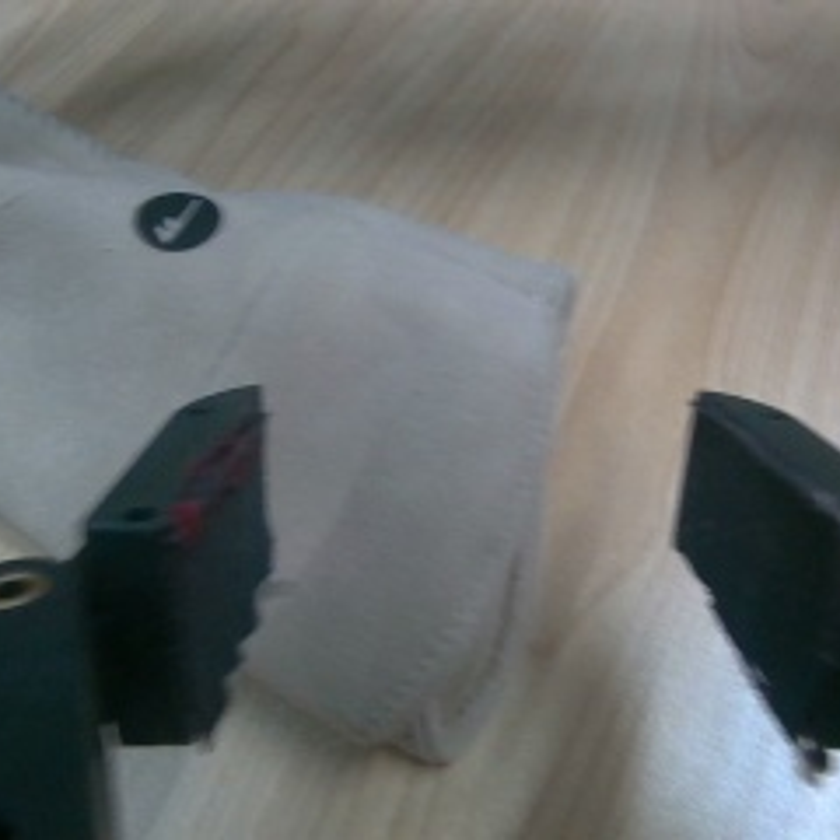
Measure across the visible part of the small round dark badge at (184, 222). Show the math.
Physical span ≈ 1.4 cm
Opposite edges: (138, 222), (218, 222)
Span in pixels = 218 - 138 = 80 px
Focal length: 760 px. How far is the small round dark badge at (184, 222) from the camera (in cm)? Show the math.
Distance = focal length · physical span / span in pixels = 760 · 1.4 / 80 = 13.3 cm
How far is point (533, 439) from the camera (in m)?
0.125
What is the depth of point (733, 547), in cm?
8.8
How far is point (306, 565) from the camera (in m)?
0.104
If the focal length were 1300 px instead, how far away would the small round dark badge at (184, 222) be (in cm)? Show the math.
Distance = focal length · physical span / span in pixels = 1300 · 1.4 / 80 = 22.7 cm
